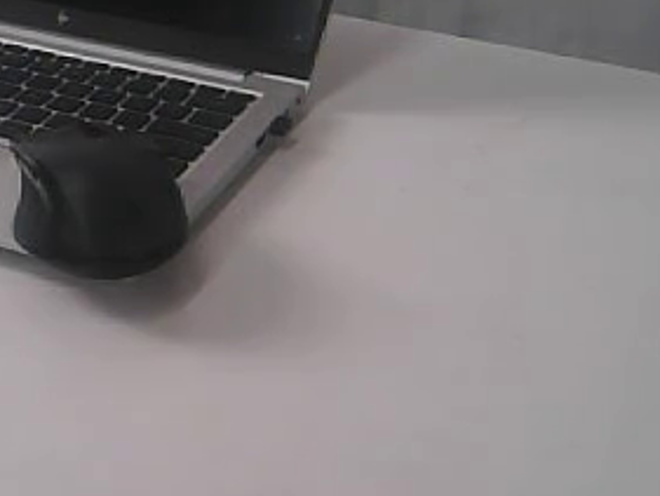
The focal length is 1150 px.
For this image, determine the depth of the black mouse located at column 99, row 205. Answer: roughly 43.4 cm
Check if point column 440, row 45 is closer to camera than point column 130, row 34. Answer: no
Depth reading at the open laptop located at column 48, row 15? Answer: roughly 64.1 cm
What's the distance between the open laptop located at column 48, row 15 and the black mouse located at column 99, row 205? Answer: roughly 24.7 cm
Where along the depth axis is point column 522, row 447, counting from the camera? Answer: roughly 40.1 cm
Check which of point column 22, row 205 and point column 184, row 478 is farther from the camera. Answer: point column 22, row 205
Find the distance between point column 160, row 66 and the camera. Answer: roughly 61.7 cm
